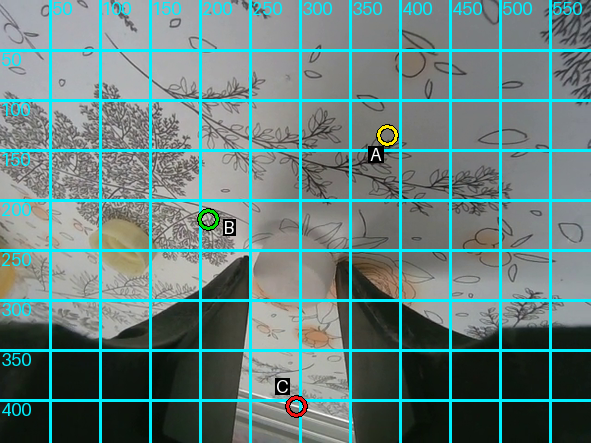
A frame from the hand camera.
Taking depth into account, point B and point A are 9cm apart.
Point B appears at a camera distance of 16cm.
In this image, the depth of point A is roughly 11cm.
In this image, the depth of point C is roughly 27cm.
